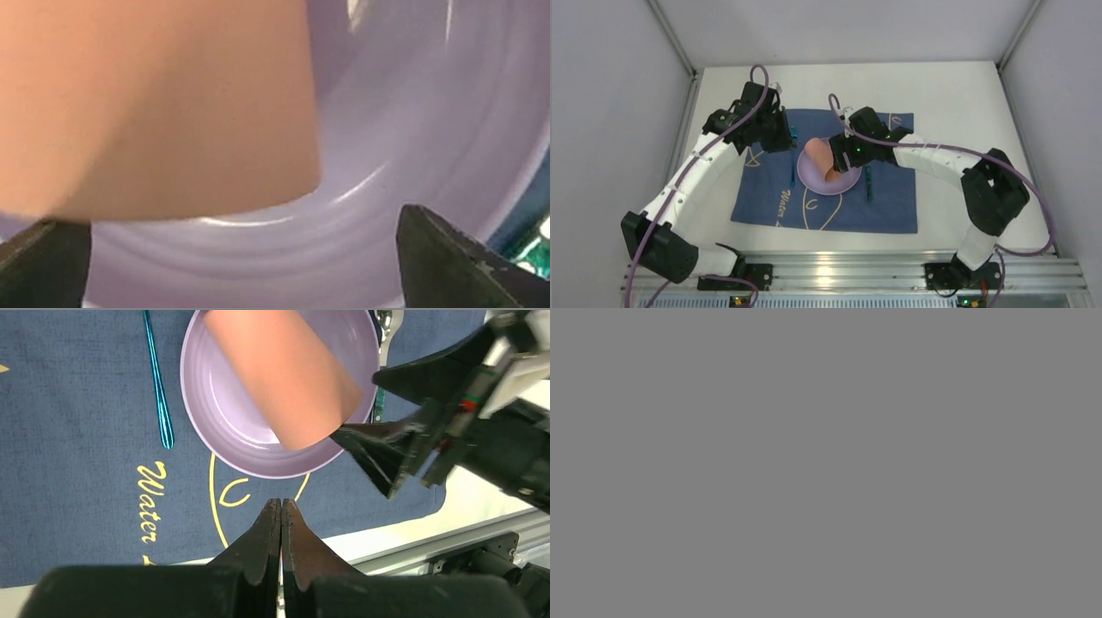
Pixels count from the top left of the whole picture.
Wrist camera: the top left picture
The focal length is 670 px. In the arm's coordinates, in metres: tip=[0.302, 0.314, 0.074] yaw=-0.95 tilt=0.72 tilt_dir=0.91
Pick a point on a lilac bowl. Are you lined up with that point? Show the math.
Lilac bowl: at (462, 7)
Where the gripper would land if it went straight down: (292, 160)
Gap right in the picture ~ 0.048 m
Gap up in the picture ~ 0.048 m
Picture right, in the arm's axes = (cos(yaw), sin(yaw)) = (cos(-0.95), sin(-0.95)) = (0.582, -0.813)
Picture up, in the arm's axes = (-sin(yaw), cos(yaw)) = (0.813, 0.582)
Move = gap right * picture right + gap up * picture up = 0.048 * (0.582, -0.813) + 0.048 * (0.813, 0.582) = (0.067, -0.011) m
Target = tip + move = (0.302, 0.314) + (0.067, -0.011) = (0.369, 0.303) m
Length of the move = sqrt(0.067**2 + (-0.011)**2) = 0.068 m
Lined up (within 0.02 m)? 0.068 >= 0.02, so no
